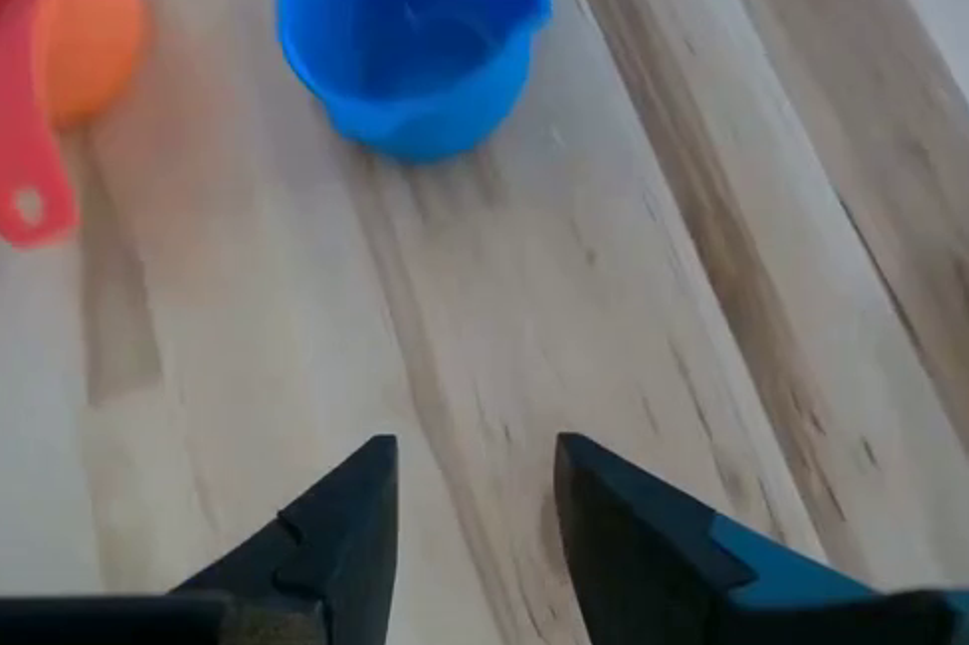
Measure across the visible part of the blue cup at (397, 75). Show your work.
Physical size ≈ 6.9 cm
Opposite edges: (297, 75), (526, 75)
Apparent size = 526 - 297 = 229 px
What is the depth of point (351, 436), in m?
0.21
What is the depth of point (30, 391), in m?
0.24
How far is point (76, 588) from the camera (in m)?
0.22
